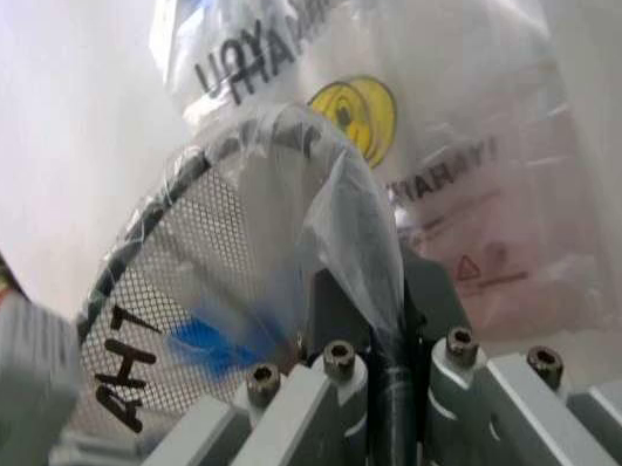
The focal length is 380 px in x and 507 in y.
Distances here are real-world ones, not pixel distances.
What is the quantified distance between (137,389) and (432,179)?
229 millimetres

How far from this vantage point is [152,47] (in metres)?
0.41

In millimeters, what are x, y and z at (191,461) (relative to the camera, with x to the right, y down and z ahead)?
(-21, 30, 66)

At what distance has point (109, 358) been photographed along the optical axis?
213 millimetres

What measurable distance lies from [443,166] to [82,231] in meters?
0.59

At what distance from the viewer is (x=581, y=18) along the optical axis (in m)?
0.28

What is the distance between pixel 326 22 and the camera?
31.8 cm

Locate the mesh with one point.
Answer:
[209,253]

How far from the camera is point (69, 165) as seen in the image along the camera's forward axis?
599 millimetres

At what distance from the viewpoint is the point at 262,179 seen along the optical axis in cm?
15.9

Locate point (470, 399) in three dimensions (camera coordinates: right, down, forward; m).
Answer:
(0.037, 0.029, 0.085)

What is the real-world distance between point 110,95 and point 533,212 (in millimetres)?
505

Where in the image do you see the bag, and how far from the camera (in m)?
(354, 223), 0.118 m

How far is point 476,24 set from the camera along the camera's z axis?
24.7 centimetres

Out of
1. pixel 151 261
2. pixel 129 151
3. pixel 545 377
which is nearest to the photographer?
pixel 545 377

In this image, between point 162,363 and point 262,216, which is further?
point 162,363

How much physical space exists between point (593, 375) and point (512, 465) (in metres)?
0.39

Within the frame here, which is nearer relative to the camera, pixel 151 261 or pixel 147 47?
pixel 151 261

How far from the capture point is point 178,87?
1.334ft
